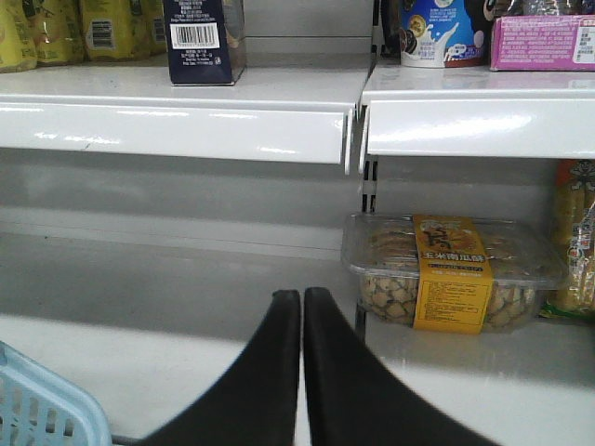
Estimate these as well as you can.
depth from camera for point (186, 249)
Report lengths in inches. About 28.7 inches
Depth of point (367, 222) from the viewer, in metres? About 0.611 metres
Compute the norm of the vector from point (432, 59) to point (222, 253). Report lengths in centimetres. About 45.6 centimetres
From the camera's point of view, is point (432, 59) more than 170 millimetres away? Yes
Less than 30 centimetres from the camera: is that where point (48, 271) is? No
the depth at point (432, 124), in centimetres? About 23.3 centimetres
